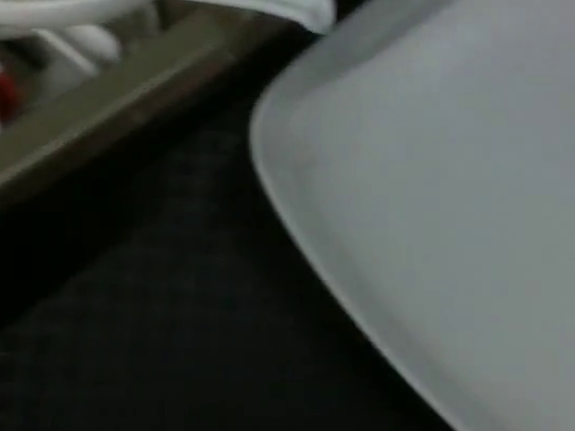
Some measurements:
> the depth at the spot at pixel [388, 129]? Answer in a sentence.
I'd say 0.39m.
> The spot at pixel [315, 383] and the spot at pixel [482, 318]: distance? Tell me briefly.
About 0.07m apart.
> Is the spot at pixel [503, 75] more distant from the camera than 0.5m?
no
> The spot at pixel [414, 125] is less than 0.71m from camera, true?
yes
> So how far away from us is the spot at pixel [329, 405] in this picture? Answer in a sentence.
The spot at pixel [329, 405] sits about 0.34m away.
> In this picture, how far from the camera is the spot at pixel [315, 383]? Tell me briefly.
Close to 0.34m.
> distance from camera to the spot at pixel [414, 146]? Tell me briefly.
Close to 0.39m.
